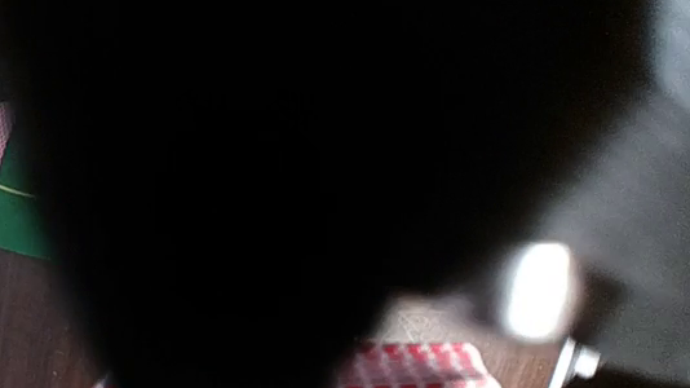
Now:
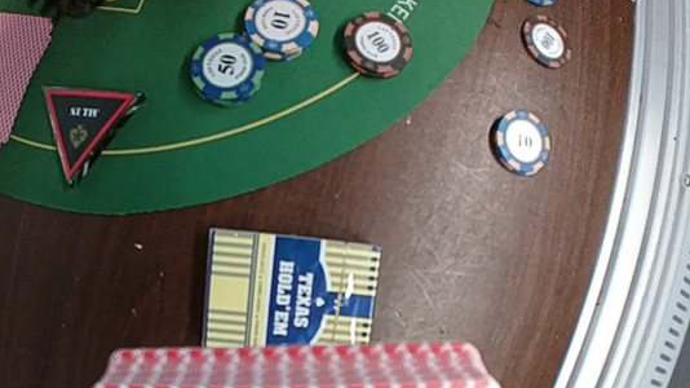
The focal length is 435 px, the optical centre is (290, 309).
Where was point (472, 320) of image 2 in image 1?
hidden
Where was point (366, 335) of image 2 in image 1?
hidden
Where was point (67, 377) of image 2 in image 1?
out of view
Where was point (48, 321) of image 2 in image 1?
[39, 369]
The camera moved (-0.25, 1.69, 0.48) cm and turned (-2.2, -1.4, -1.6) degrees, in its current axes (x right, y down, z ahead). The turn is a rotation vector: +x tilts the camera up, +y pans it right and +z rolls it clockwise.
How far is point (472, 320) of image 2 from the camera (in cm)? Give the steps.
In image 1: hidden, so can't triangulate
Depth: about 25.5 cm
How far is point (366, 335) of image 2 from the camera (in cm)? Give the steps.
In image 1: hidden, so can't triangulate
Depth: about 23.5 cm
